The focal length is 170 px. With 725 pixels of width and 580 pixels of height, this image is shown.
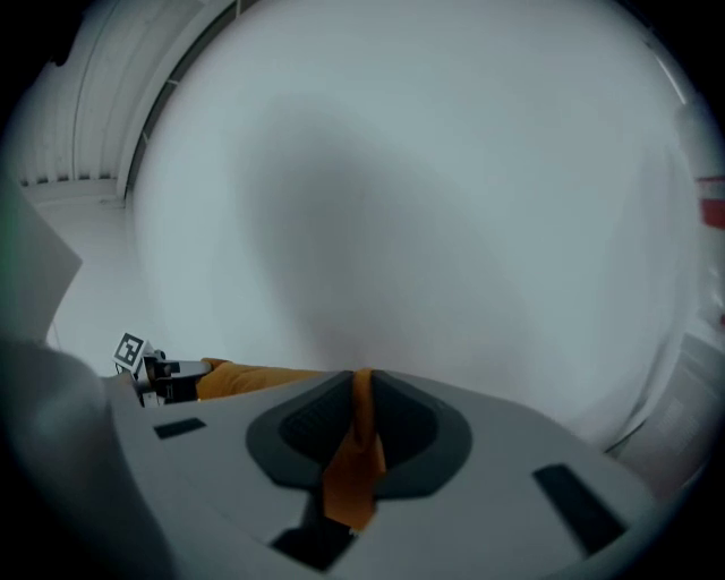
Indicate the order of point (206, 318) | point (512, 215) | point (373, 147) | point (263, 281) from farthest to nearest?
point (206, 318) > point (263, 281) > point (373, 147) > point (512, 215)

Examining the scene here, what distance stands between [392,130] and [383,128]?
15 mm

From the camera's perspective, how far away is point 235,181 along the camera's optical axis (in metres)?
0.30

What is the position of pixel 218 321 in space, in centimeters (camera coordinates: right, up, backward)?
(-45.1, -10.5, -43.7)

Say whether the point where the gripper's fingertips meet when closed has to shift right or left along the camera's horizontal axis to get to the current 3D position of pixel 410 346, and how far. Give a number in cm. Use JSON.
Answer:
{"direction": "right", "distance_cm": 8.6}

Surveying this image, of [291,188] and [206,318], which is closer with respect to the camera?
[291,188]

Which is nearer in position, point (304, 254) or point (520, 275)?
point (520, 275)

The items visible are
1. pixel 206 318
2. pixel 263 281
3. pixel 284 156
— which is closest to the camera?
pixel 284 156

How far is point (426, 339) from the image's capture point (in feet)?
0.84

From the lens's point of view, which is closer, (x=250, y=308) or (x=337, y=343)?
(x=337, y=343)

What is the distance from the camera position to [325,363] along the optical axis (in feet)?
1.08

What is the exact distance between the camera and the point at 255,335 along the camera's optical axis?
1.262 feet

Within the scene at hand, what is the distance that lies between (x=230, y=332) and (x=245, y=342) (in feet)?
0.23

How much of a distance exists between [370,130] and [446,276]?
0.25 meters

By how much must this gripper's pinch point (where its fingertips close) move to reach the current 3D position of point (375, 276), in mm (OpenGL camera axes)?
(27, 69, -153)

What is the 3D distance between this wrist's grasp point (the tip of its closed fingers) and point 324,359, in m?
0.25

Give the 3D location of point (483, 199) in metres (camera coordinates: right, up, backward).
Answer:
(0.163, 0.119, -0.189)

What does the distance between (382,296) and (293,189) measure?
238 millimetres

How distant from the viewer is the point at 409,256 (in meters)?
0.24

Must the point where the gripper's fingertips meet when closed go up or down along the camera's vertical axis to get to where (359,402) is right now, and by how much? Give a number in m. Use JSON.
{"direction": "down", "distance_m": 0.023}

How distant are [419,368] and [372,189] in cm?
29.8

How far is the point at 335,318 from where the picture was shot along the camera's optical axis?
298 millimetres

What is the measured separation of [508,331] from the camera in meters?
0.21

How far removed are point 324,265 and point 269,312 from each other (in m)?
0.18

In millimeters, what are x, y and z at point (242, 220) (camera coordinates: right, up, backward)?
(-260, 146, -314)

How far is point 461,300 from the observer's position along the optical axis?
229 mm

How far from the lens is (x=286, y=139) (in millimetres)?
245
